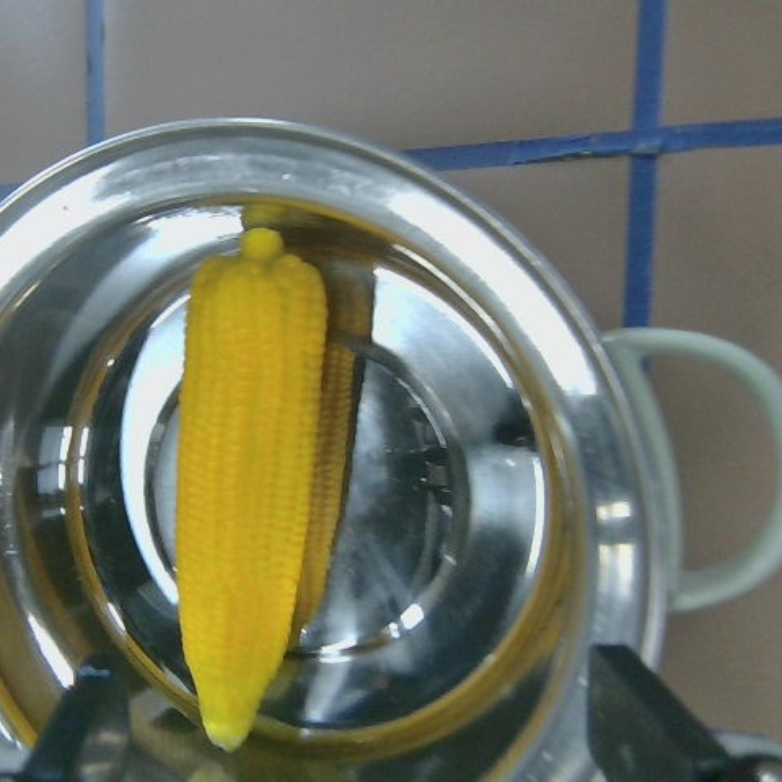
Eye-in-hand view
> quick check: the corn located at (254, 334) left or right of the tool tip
Left for the corn located at (254, 334).
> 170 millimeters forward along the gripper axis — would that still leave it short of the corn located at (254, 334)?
No
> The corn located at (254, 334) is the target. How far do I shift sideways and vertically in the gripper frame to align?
Move the gripper 27 millimeters to the left and 67 millimeters up.
